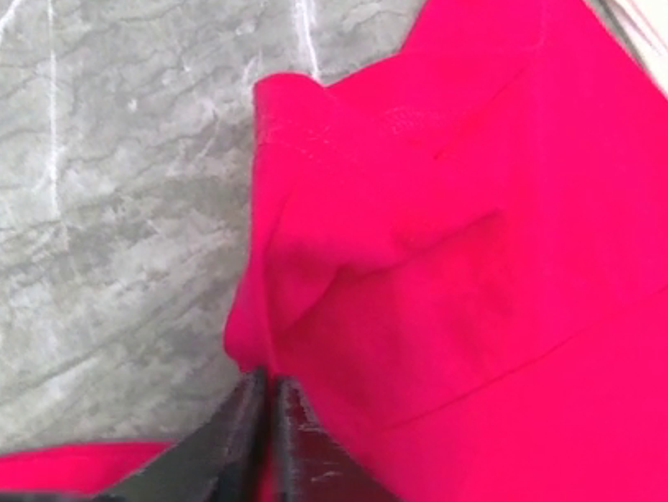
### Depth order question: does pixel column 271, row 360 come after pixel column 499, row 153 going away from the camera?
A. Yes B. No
B

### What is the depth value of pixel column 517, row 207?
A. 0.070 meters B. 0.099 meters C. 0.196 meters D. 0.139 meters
C

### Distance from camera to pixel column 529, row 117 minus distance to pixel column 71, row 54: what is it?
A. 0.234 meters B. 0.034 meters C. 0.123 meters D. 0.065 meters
B

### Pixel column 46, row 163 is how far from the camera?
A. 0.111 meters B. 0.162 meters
B

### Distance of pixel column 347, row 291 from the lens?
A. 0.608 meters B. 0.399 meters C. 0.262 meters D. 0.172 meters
D

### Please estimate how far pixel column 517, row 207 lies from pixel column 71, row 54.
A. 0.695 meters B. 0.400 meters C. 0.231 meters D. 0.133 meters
D

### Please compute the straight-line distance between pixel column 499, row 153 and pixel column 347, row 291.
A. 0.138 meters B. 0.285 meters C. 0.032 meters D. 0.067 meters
D

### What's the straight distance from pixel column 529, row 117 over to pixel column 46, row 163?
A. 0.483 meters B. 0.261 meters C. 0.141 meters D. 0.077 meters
C

